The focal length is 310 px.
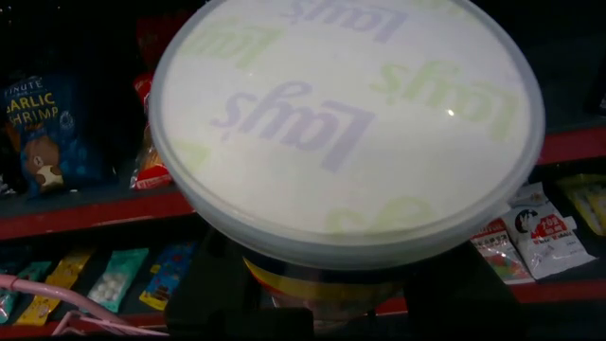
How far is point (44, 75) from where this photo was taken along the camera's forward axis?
601mm

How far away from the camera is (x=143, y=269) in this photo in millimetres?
933

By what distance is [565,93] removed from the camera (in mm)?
474

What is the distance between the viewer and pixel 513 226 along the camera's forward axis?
73.6 centimetres

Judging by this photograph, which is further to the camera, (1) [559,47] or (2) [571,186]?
(2) [571,186]

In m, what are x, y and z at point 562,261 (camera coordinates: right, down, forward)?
(0.579, 0.187, 0.688)

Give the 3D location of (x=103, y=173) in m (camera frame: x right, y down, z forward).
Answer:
(-0.389, -0.008, 0.596)

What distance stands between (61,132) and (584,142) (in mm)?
866

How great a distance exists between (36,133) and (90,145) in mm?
105

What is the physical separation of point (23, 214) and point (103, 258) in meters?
0.492

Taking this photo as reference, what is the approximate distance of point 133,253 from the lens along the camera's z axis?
97.1 cm

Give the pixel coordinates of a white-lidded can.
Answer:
(346,123)

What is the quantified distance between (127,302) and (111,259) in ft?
0.601

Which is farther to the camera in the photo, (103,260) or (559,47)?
(103,260)

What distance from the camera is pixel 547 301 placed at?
68.8 centimetres

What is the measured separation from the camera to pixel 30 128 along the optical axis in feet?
1.943

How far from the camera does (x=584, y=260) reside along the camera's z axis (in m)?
0.686
